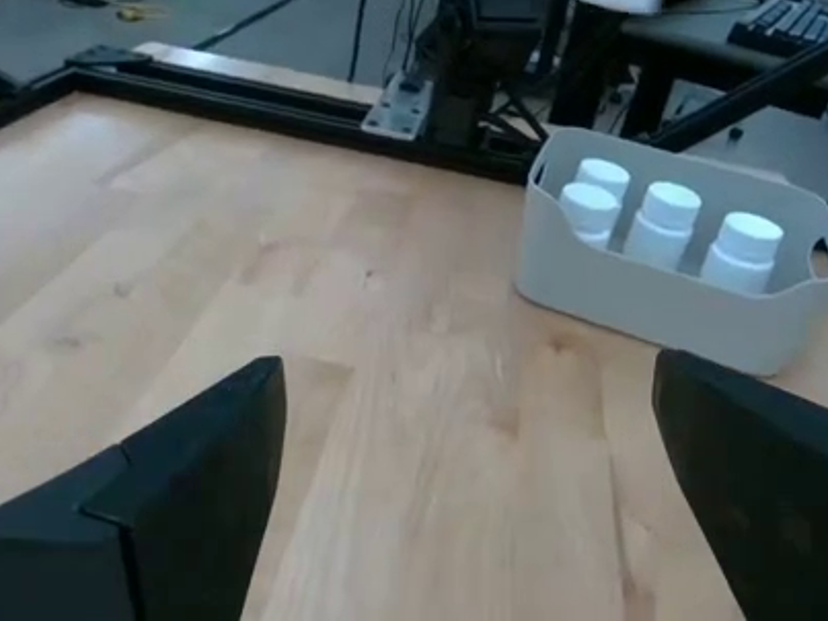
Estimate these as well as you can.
How big is the sideways gap from the hand to the bottle at (742, 251), and which way (inches)? Reply in plain English. It comes to 7.9 inches right.
Tell me how much farther the gripper must advance to line up with the cap at (588, 202). (in inches) Reply in plain English. The cap at (588, 202) is 12.1 inches ahead.
how much left or right till im lined up with the cap at (588, 202)
(in inches) Reply in plain English. 4.1 inches right, approximately.
depth from camera for the bottle at (742, 251)
(in inches) Reply in plain English. The depth is 16.4 inches.
